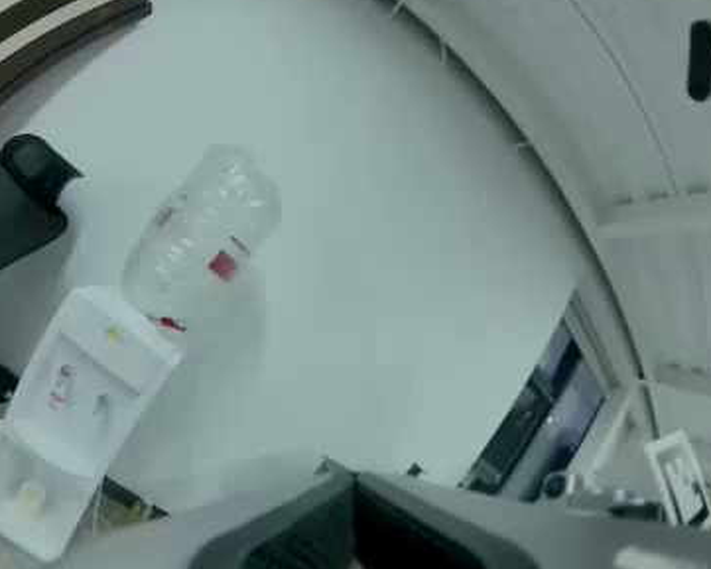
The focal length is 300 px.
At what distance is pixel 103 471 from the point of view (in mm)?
475

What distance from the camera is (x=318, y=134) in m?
1.175

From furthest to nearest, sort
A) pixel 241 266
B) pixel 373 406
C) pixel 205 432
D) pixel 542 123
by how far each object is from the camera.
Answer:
pixel 542 123 → pixel 373 406 → pixel 205 432 → pixel 241 266

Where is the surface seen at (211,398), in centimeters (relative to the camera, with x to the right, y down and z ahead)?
(-52.4, 40.6, 95.3)

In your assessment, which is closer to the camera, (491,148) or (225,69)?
(225,69)

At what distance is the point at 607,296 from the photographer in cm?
195.3

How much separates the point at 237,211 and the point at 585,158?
76.54 inches

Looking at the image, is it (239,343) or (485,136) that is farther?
(485,136)

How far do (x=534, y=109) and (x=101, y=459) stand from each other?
7.580 feet

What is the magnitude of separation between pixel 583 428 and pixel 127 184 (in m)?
3.790

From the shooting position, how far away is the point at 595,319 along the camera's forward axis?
6.824 ft

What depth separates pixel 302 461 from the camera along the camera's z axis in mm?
1060

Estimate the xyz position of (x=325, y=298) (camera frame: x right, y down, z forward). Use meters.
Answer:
(-0.114, 0.052, 1.142)

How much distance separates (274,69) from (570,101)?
4.895 feet

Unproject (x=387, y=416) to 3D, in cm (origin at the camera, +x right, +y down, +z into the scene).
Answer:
(14.3, 57.5, 121.3)

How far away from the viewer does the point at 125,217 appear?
90.0cm

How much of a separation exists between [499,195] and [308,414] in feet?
4.750

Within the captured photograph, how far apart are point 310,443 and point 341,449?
146mm

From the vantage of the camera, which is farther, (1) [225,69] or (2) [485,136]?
(2) [485,136]

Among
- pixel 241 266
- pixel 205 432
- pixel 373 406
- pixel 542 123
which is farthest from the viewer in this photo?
pixel 542 123

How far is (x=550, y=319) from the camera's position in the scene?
5.458ft

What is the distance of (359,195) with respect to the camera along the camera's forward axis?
4.007 ft

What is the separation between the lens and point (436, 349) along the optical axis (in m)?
1.320
